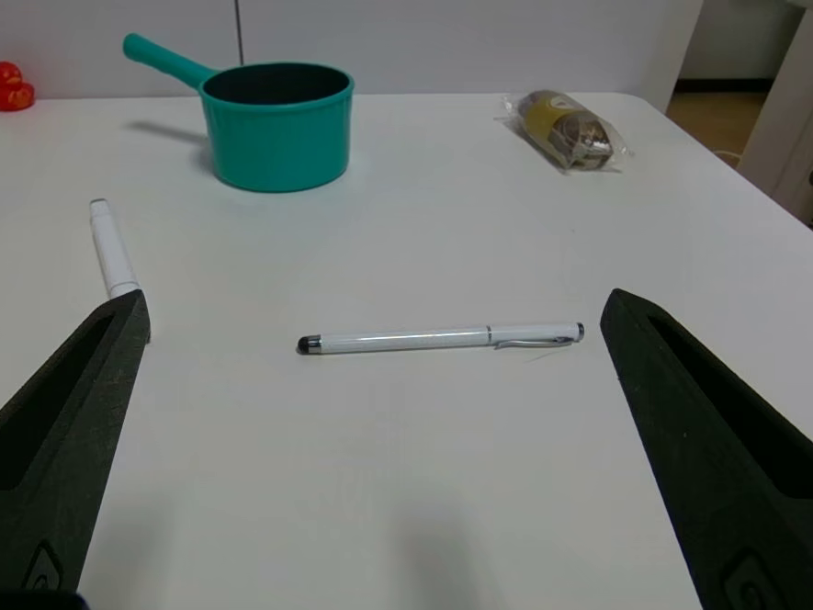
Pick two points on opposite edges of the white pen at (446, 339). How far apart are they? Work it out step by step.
Physical size ≈ 14.6 cm
Opposite edges: (297, 347), (584, 333)
Apparent size = √((584 - 297)² + (347 - 333)²) = 287 px
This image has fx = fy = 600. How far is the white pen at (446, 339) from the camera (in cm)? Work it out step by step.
Depth = focal length · physical size / apparent size = 600 · 14.6 / 287 = 30.5 cm
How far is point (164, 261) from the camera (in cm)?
37.6
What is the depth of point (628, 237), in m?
0.384
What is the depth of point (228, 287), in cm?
35.2
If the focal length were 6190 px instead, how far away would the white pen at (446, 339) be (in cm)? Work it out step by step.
Depth = focal length · physical size / apparent size = 6190 · 14.6 / 287 = 314.9 cm
